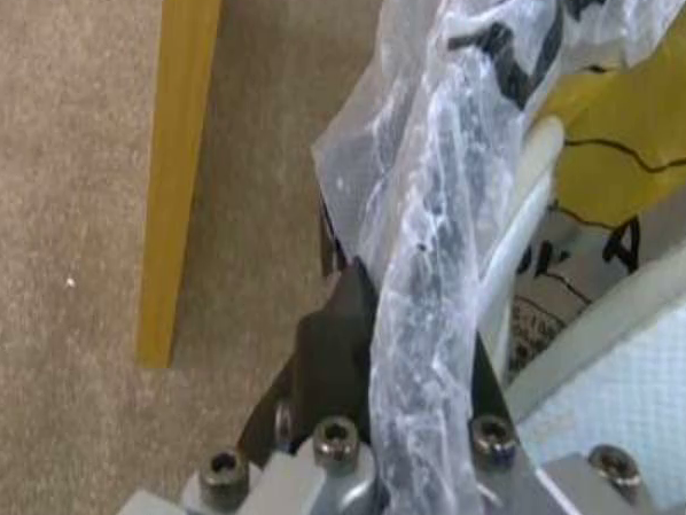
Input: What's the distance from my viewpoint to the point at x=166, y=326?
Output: Roughly 15.5 in.
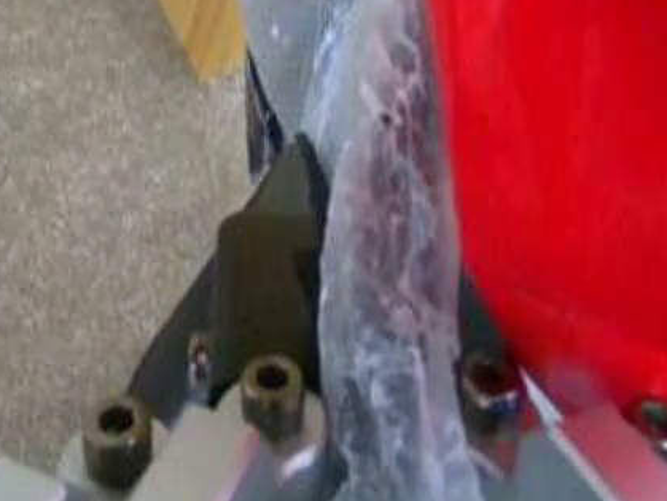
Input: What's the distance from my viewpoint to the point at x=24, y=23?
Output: Roughly 16.8 in.
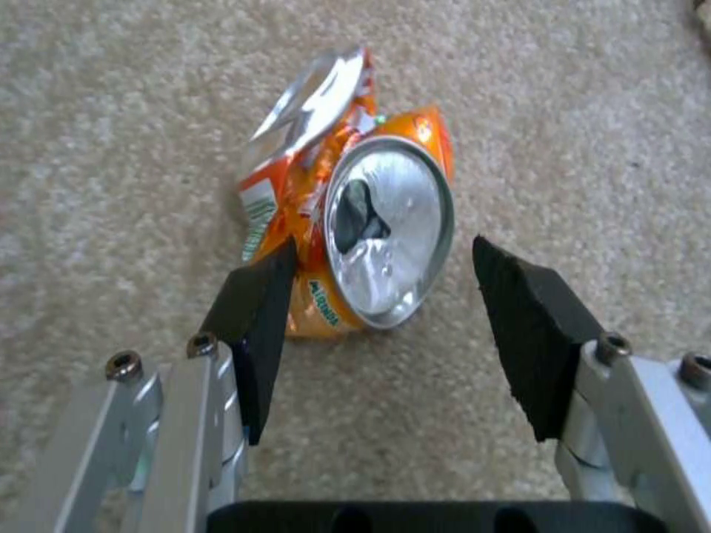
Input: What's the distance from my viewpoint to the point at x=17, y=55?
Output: Roughly 7.3 in.
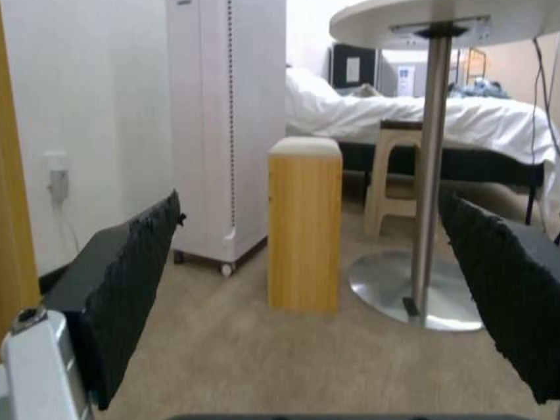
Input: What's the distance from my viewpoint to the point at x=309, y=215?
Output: Roughly 37.4 in.
